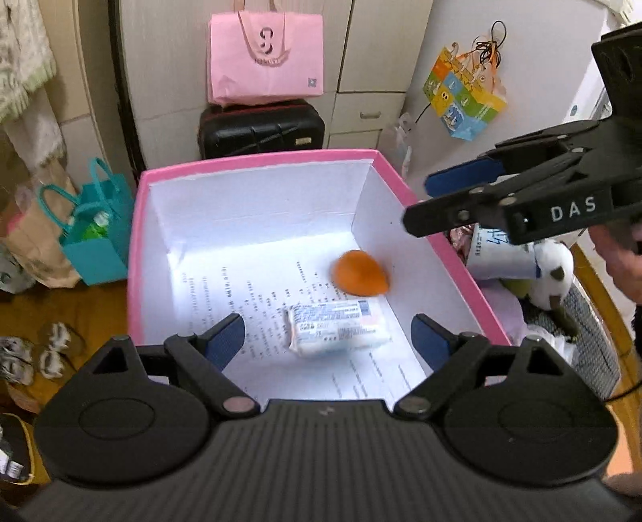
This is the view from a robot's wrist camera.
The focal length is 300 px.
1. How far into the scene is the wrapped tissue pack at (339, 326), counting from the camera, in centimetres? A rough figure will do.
The wrapped tissue pack at (339, 326) sits about 24 centimetres away.
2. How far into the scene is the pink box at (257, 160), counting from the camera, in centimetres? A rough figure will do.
The pink box at (257, 160) sits about 23 centimetres away.
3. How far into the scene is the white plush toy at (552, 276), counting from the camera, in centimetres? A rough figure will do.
The white plush toy at (552, 276) sits about 27 centimetres away.
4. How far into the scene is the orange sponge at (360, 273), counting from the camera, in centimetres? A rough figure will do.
The orange sponge at (360, 273) sits about 27 centimetres away.
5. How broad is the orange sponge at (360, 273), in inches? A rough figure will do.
About 2 inches, judging by the image.
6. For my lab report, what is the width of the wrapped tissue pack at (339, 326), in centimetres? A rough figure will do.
About 4 centimetres across.
